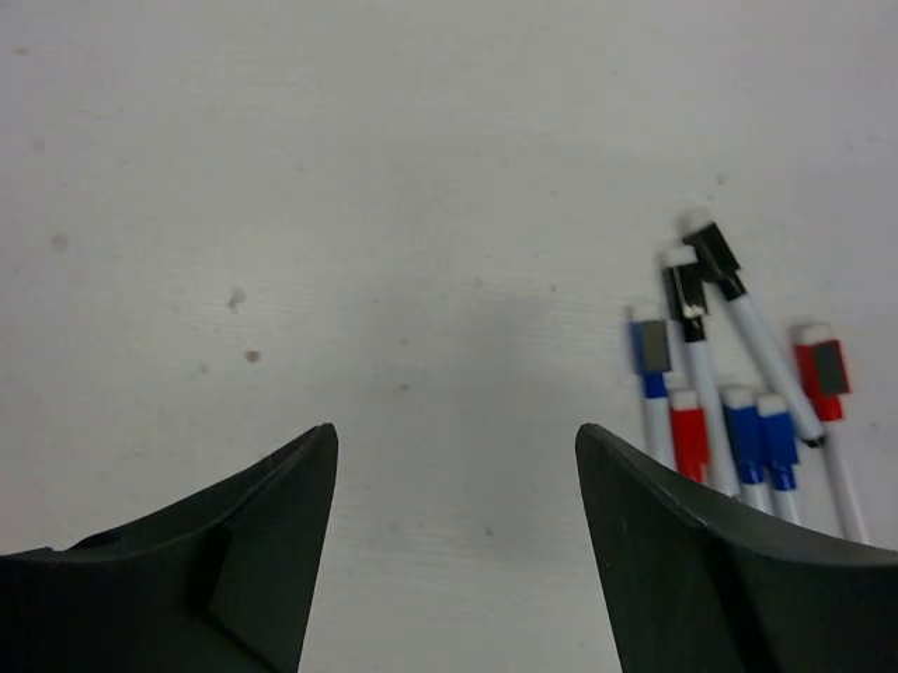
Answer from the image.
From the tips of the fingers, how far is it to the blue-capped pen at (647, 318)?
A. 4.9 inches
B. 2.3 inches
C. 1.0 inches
A
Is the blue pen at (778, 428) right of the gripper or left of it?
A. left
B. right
B
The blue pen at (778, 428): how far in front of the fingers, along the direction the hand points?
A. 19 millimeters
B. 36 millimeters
B
